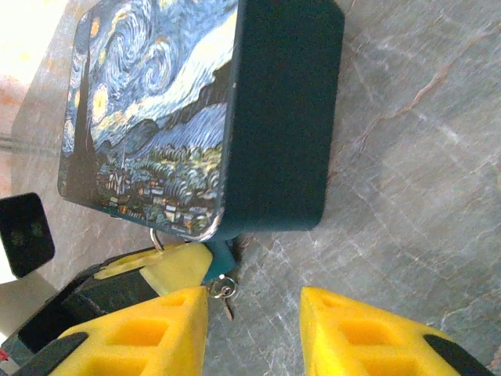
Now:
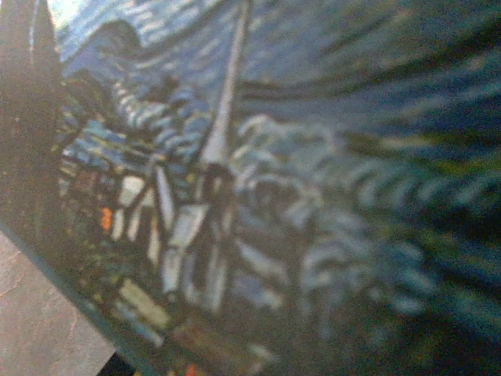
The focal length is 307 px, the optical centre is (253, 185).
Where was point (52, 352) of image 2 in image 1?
hidden
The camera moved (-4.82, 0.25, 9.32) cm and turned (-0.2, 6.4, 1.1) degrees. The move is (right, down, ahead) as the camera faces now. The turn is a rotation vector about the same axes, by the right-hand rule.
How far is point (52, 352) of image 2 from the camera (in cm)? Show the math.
In image 1: hidden, so can't triangulate
Depth ≈ 20.0 cm
